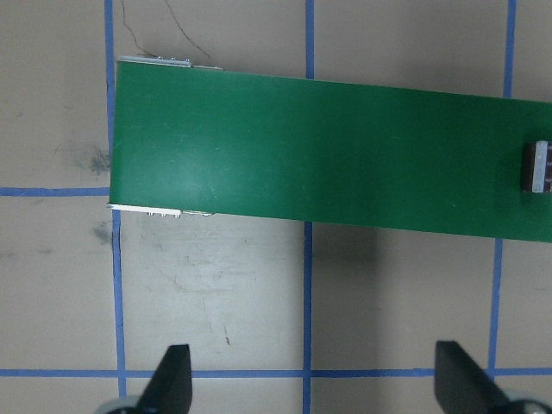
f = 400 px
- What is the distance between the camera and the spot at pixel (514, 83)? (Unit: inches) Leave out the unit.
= 19.2
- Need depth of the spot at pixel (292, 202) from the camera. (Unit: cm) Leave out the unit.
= 42.6
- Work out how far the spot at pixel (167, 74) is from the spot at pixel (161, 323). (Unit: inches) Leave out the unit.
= 12.0
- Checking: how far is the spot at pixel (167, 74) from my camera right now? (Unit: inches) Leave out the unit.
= 16.3
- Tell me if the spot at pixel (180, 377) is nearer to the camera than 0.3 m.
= yep
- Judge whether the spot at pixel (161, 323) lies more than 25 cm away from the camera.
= yep
